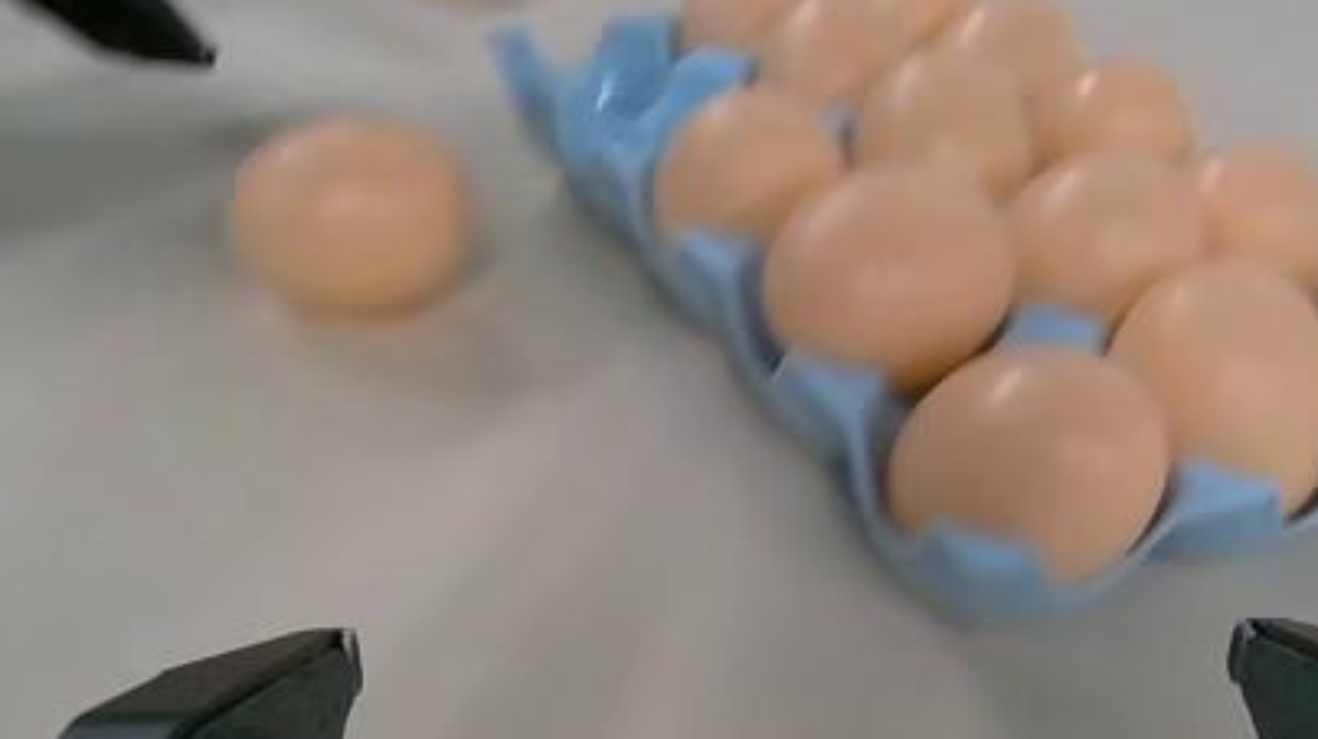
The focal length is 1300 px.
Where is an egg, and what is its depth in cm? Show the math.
Location: (1038, 449)
Opposite edges: (911, 418), (1162, 492)
Size in the image = sqrt((1162 - 911)^2 + (492 - 418)^2) = 262 px
Real size: about 4.0 cm
Depth = focal length * real size / size in the image = 1300 * 4.0 / 262 = 19.8 cm
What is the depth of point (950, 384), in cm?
20.6
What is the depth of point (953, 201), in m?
0.228
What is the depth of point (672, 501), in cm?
23.9
